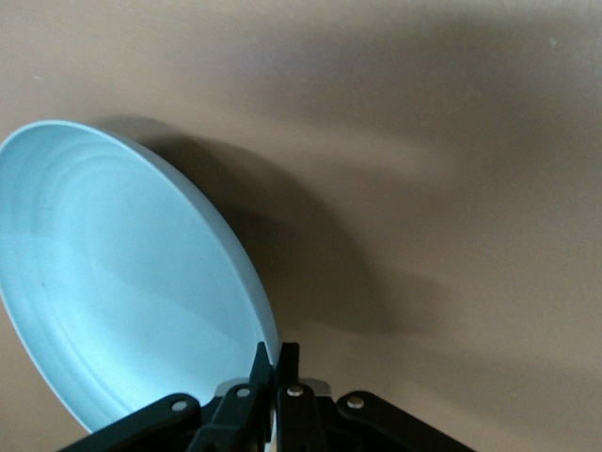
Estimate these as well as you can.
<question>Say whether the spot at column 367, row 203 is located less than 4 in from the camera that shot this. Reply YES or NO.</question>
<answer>NO</answer>
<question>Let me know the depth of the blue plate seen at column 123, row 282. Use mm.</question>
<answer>about 209 mm</answer>
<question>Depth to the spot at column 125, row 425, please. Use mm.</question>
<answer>about 100 mm</answer>
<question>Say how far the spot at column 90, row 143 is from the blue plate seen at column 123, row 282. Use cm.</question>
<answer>about 8.2 cm</answer>
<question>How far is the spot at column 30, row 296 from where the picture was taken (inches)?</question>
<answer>about 8.6 in</answer>
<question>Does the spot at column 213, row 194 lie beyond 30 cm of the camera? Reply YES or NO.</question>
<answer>NO</answer>
